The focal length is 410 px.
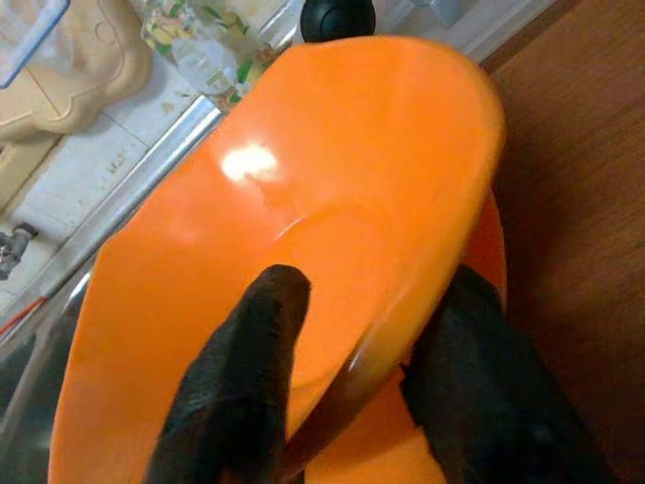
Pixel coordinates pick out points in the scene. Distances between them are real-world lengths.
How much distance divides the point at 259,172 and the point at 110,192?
425mm

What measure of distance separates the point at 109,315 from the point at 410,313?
20.7 cm

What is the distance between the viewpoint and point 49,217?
585 millimetres

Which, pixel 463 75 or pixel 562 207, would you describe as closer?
pixel 463 75

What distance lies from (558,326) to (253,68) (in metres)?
0.33

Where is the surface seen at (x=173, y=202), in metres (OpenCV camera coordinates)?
(-0.089, -0.021, 0.244)

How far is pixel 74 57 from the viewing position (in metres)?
0.44

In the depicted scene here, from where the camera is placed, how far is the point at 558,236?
130 millimetres

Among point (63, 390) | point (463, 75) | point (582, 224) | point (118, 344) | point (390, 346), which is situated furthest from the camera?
point (118, 344)

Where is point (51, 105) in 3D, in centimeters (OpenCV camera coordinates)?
(-31.5, -15.5, 47.4)

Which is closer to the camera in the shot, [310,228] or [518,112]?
[518,112]

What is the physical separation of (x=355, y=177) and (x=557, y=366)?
115 mm

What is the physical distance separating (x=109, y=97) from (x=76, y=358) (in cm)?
38.0

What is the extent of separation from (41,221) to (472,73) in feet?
2.19

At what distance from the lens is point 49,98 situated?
46.9cm

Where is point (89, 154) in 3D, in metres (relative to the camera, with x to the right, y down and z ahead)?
(-0.305, -0.110, 0.533)

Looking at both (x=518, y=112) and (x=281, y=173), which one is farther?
(x=281, y=173)

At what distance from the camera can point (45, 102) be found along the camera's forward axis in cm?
47.2

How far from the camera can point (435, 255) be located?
6.6 cm

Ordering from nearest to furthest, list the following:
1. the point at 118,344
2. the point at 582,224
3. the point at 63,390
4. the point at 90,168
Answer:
the point at 582,224 < the point at 63,390 < the point at 118,344 < the point at 90,168

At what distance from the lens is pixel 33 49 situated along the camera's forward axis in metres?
0.41

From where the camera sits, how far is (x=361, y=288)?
0.17 metres

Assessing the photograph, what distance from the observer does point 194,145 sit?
1.572 ft
